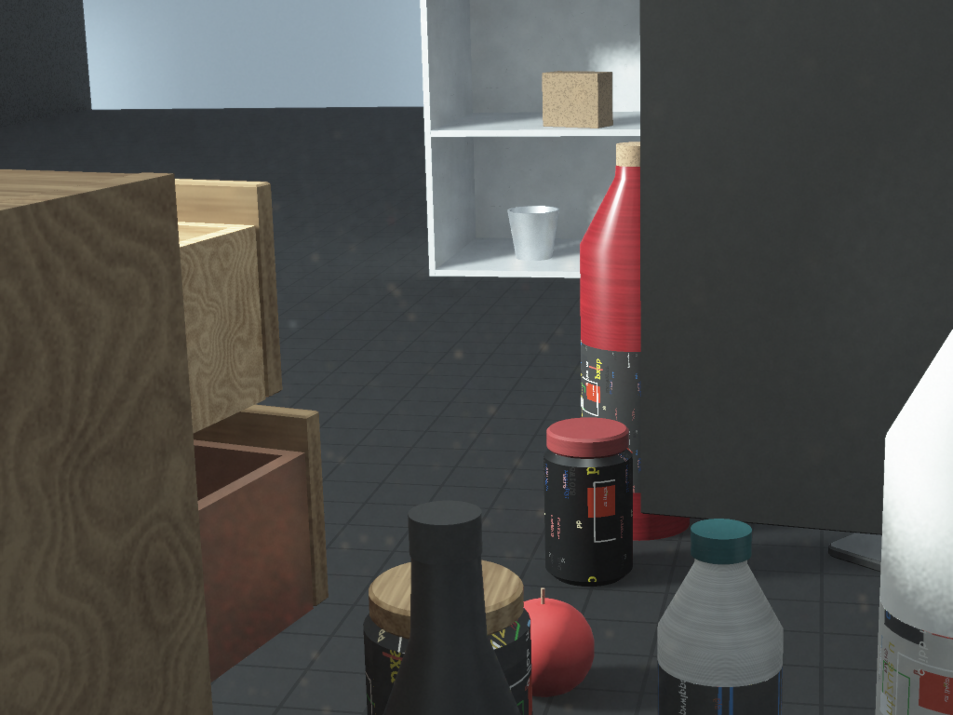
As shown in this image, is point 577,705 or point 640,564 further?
point 640,564

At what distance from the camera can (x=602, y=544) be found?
45.50 inches

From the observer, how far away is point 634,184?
1219 mm

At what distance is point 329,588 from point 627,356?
290 mm

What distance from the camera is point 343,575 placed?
3.948 ft

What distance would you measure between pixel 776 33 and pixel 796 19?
0.041 ft

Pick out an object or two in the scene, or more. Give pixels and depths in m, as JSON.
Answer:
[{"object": "jar", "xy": [588, 501], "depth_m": 1.147}]

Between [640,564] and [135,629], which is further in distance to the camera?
[640,564]

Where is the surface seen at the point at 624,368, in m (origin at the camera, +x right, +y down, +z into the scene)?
(0.115, 0.008, 1.229)

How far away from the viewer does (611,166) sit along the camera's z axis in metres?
2.590

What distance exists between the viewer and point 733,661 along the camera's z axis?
0.764m

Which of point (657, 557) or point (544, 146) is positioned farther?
point (544, 146)

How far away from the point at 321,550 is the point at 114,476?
213 millimetres

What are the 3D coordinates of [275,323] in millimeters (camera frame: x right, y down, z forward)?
(-95, -16, 741)

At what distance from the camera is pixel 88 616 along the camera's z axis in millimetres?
593

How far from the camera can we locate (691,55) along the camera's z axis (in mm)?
846

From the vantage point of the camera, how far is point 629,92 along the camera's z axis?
2556 millimetres

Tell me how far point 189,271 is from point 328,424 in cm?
94.1
